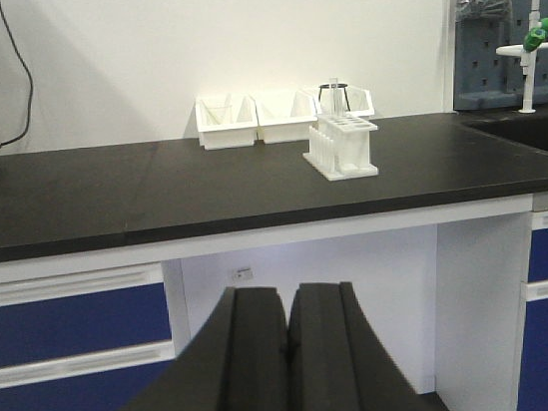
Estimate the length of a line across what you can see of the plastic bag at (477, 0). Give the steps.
Physical size ≈ 15.7 cm
Edges: (457, 0), (510, 0)
Size in the image = 510 − 457 = 53 px
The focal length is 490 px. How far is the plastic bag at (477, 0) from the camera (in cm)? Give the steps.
Distance from the camera = focal length × physical size / size in the image = 490 × 15.7 / 53 = 145.2 cm
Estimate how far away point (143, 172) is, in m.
1.10
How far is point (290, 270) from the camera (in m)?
1.24
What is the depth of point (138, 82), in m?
1.41
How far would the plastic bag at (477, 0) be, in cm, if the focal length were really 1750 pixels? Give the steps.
Distance from the camera = focal length × physical size / size in the image = 1750 × 15.7 / 53 = 518.4 cm
